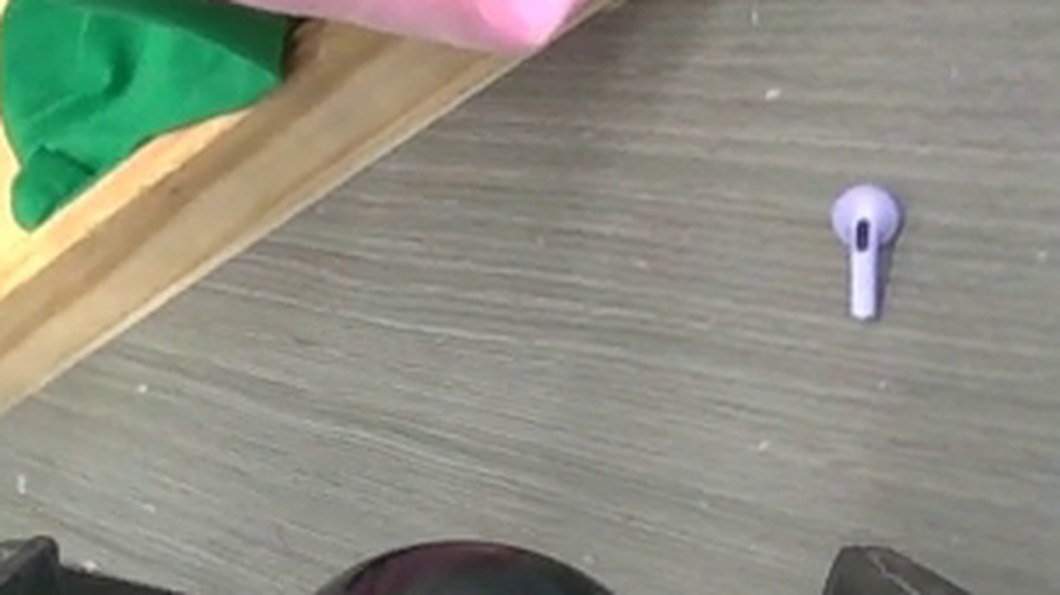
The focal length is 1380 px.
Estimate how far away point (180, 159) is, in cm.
42.6
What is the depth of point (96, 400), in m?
0.504
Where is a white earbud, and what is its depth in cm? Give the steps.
Position in the image: (865, 218)
Opposite edges: (867, 187), (867, 320)
Span in the image = 320 − 187 = 133 px
True span ≈ 3.2 cm
Distance from the camera = focal length × true span ÷ span in the image = 1380 × 3.2 ÷ 133 = 33.2 cm
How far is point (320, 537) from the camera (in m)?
0.423
